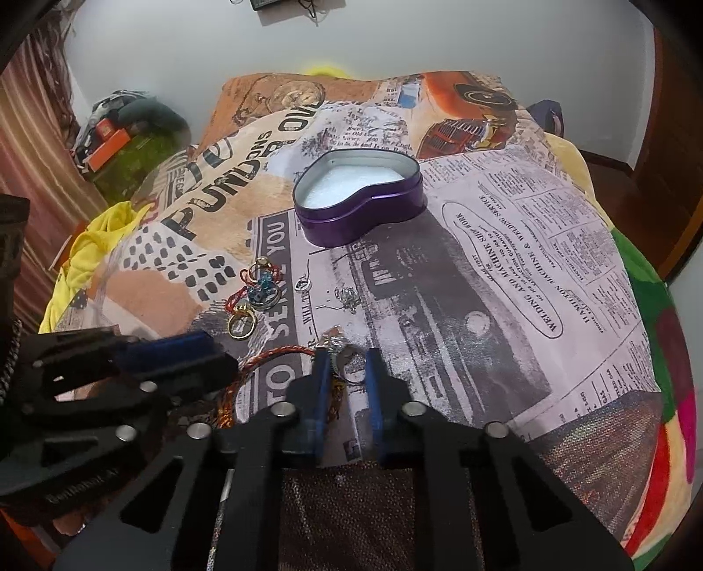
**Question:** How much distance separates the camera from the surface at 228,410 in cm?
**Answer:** 11.9 cm

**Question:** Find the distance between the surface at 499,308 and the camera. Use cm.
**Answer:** 12.5 cm

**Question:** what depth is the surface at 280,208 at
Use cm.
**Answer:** 24.4 cm

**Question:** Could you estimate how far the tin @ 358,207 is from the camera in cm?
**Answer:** 18.0 cm

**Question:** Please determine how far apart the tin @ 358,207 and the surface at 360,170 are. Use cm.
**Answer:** 5.8 cm

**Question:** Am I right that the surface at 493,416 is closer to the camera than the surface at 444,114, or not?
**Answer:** Yes

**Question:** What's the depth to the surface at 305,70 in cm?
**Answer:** 102.0 cm

